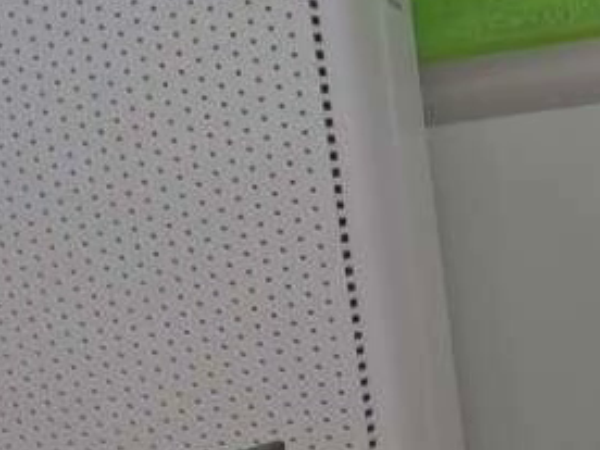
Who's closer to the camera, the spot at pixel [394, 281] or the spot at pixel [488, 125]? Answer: the spot at pixel [394, 281]
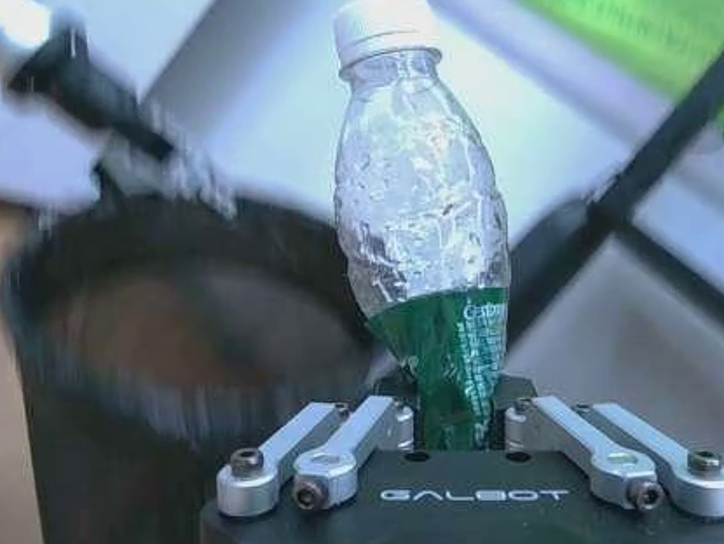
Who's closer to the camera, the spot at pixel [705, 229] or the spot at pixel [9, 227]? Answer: the spot at pixel [705, 229]
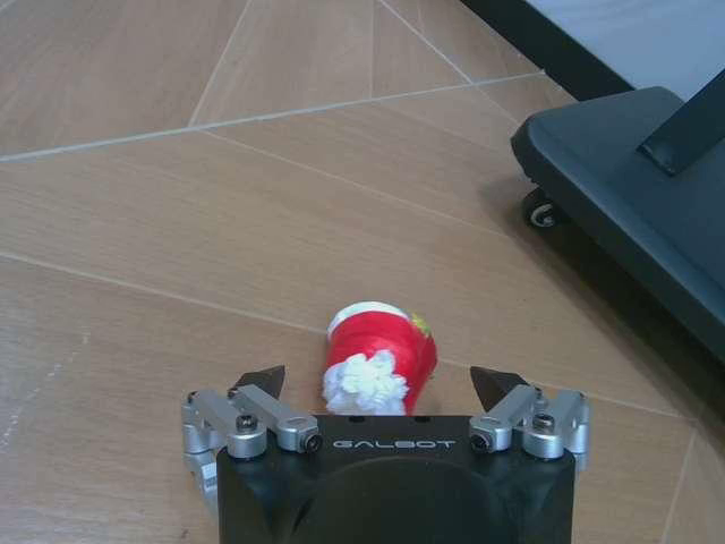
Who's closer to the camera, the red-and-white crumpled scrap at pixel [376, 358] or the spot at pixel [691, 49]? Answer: the red-and-white crumpled scrap at pixel [376, 358]
